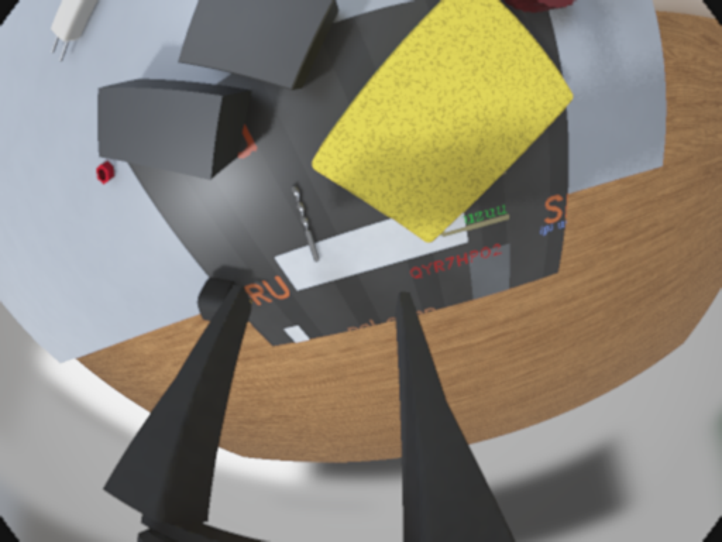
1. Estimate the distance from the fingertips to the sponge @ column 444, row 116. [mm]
Around 99 mm.
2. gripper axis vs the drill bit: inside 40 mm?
Yes.
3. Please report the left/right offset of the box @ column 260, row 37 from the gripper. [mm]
Left by 26 mm.
